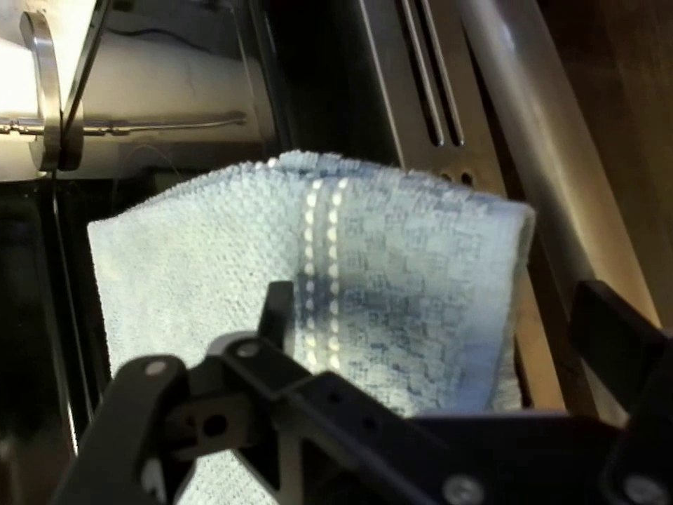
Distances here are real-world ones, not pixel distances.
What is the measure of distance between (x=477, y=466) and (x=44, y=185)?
70.1cm

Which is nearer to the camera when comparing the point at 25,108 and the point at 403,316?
the point at 403,316

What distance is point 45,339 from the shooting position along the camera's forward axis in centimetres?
62.3

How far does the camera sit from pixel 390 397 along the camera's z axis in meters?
0.151

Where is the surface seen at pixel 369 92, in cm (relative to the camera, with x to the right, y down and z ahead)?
(1.4, -6.8, 21.9)

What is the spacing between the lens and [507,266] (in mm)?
128

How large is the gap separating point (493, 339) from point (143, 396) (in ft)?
0.276

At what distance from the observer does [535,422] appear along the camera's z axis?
0.313 ft

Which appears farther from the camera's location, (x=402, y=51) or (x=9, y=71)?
(x=9, y=71)

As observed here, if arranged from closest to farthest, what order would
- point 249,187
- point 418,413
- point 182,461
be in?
point 182,461, point 418,413, point 249,187

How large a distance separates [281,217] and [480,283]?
6.9 cm

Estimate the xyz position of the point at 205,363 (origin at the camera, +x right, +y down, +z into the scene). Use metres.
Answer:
(-0.031, 0.026, 0.120)

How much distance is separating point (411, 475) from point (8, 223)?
709 mm

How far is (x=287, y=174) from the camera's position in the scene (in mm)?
170

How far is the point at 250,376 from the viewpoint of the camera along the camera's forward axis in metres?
0.107

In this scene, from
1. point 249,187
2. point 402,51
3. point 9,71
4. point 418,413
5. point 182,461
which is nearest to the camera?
point 182,461

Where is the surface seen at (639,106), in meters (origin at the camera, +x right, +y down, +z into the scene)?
(0.563, -0.270, 0.951)

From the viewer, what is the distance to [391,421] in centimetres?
8.7

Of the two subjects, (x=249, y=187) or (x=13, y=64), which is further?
(x=13, y=64)

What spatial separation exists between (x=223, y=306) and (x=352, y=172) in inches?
3.30

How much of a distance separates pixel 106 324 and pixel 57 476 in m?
0.341

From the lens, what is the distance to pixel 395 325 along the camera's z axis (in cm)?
14.8

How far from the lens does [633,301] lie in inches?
6.90
